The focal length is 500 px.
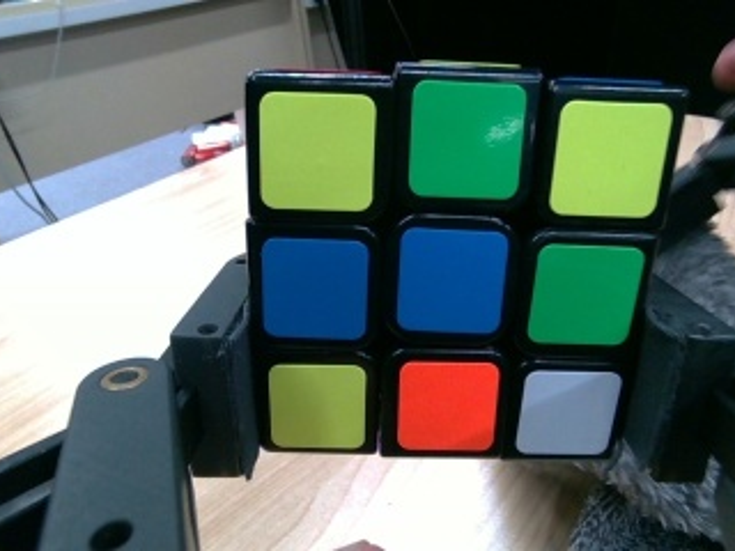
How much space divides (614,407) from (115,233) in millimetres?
384

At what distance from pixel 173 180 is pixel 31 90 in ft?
3.75

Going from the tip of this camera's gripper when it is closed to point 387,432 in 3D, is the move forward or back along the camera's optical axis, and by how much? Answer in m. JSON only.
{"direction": "back", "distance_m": 0.031}

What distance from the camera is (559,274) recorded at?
74 mm

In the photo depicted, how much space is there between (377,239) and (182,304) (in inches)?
9.94

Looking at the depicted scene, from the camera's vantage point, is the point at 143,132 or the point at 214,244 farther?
the point at 143,132

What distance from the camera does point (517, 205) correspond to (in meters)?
0.07

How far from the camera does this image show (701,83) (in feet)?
3.15

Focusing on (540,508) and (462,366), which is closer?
(462,366)

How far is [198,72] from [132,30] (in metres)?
0.22

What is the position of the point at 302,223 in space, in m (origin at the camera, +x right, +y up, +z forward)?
(-0.010, 0.008, 0.073)

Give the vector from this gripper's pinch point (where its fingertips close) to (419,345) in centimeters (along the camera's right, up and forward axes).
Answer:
(-0.3, -0.4, -3.4)

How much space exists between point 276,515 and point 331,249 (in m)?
0.15

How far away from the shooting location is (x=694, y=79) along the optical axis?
96.6cm

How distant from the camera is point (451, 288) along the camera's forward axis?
0.248 ft

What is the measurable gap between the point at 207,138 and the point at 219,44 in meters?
0.62

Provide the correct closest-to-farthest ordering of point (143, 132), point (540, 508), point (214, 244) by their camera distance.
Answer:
point (540, 508)
point (214, 244)
point (143, 132)

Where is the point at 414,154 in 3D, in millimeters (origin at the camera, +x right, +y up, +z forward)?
(7, 17, 70)

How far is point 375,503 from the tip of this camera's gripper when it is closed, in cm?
10.7

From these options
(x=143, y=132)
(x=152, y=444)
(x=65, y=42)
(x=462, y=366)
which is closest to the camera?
(x=152, y=444)

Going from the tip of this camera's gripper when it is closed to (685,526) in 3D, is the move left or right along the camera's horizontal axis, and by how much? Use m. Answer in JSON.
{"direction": "right", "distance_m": 0.083}

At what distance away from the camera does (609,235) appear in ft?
0.24

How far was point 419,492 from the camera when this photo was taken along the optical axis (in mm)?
188

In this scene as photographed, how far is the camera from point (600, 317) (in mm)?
76

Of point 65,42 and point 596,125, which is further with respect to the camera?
point 65,42

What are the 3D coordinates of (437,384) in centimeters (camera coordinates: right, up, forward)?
(1.1, -1.7, 7.9)

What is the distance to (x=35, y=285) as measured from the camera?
33.2 centimetres
